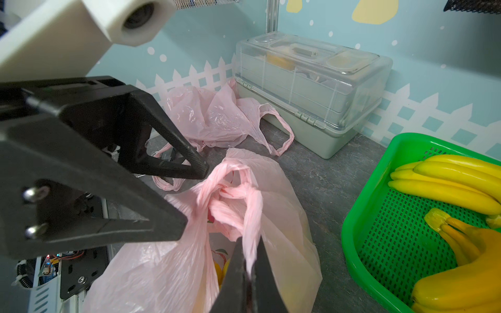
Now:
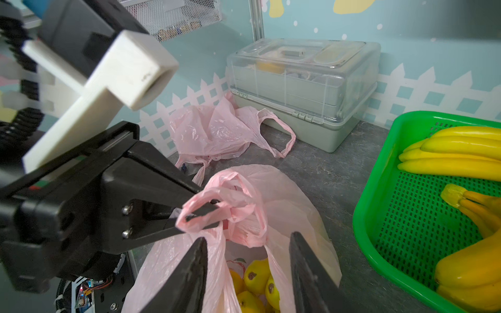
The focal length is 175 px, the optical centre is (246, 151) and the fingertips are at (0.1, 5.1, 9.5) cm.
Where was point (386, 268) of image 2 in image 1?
[368, 279]
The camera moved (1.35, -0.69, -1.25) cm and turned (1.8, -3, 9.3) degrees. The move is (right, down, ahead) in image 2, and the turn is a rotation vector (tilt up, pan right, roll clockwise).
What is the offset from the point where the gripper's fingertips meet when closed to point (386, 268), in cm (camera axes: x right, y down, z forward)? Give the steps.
Same point in image 1: (368, 279)
Lens distortion: small, but non-square pixels can throw off triangulation
Estimated depth ~ 22.8 cm
Right of the camera ~ 18.3 cm
Down from the camera ~ 14.2 cm
From the fingertips = (right, down, depth) - fingertips = (18.3, 14.2, 22.8) - (0.1, 5.1, 9.5) = (18.2, 9.1, 13.3) cm
Between the fingers? no
